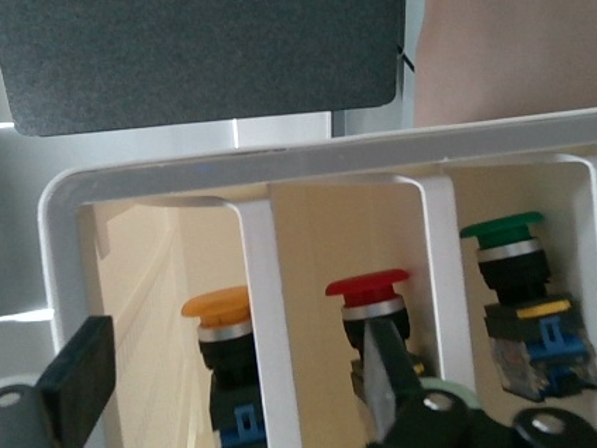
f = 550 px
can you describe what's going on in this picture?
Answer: a gripper is reaching over a pale bin split into compartments, with a push button switch standing in each of the three you can see. the switches have orange, red and green caps. behind the bin there's a dark grey flat panel with rounded corners.
Side offset from my fingertips to the red button at x=369, y=300?
Answer: Right by 5.3 cm
TCP to the point at x=156, y=189, side/vertical/depth components?
Answer: Left by 2.8 cm / up by 4.8 cm / forward by 2.2 cm
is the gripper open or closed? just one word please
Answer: open
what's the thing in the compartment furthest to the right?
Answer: it's a push button switch with a green mushroom-shaped cap.
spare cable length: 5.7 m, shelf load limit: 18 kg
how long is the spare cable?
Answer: the spare cable is 5.7 m long.
